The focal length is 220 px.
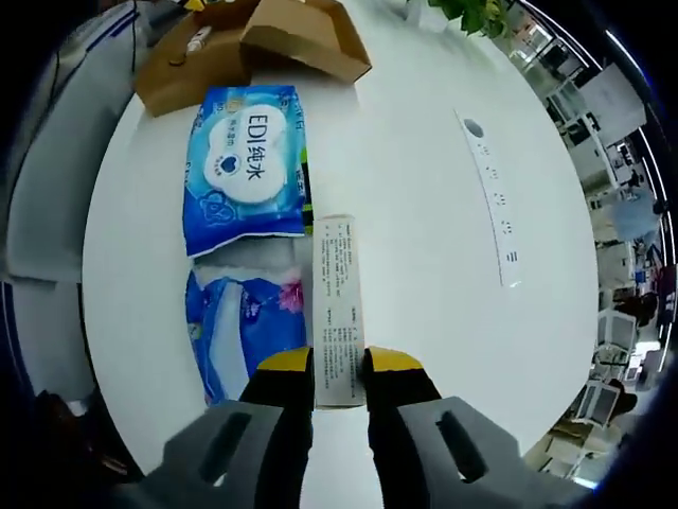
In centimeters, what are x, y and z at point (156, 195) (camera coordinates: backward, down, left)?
(-18.3, -6.2, 20.7)

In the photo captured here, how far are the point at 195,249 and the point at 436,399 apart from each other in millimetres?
176

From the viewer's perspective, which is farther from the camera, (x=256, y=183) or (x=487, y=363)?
(x=487, y=363)

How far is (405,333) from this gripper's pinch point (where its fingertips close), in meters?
0.10

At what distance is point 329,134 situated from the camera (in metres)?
0.23

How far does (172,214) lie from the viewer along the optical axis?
0.602 feet

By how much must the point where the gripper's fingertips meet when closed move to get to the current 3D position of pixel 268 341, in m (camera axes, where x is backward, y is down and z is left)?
(-0.008, 0.006, 0.059)

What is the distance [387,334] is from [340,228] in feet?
0.39

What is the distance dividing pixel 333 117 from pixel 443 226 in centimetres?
18.1

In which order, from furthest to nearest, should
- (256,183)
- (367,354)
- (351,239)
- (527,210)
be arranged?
1. (527,210)
2. (256,183)
3. (351,239)
4. (367,354)

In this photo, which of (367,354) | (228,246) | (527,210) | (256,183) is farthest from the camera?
(527,210)

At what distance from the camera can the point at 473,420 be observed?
1.72 inches

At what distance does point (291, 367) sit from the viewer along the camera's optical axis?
86 mm

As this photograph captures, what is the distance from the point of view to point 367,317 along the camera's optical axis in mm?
200

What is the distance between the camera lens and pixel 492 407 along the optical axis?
206mm

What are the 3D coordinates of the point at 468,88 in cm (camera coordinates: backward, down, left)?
(-30.5, -32.9, -26.0)

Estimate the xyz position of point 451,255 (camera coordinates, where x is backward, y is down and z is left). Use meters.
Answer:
(-0.226, 0.004, -0.124)

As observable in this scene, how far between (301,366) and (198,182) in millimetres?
162

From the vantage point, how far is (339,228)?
146 millimetres

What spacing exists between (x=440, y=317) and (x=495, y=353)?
117mm

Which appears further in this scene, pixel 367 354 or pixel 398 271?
pixel 398 271

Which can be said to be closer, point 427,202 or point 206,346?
point 206,346

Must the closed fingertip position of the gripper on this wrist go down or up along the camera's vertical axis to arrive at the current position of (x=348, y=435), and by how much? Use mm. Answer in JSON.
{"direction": "down", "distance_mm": 139}

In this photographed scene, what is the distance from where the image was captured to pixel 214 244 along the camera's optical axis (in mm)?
150

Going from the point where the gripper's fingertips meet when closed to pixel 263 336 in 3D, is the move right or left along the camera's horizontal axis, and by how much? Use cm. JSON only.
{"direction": "left", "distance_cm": 6.3}

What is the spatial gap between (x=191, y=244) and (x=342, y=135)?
0.19 meters

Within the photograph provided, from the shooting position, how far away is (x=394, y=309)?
0.21 metres
